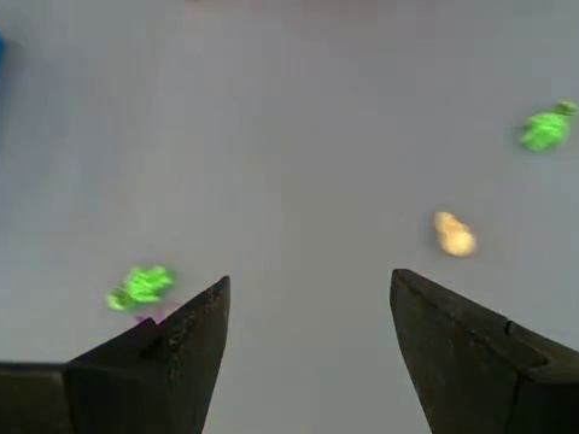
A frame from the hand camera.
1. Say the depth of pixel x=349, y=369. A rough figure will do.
21 cm from the camera.
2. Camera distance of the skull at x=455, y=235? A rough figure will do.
Close to 22 cm.
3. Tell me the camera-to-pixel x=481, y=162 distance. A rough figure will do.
I'd say 24 cm.
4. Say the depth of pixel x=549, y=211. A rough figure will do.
That's 23 cm.
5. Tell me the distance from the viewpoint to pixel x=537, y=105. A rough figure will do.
Its depth is about 25 cm.
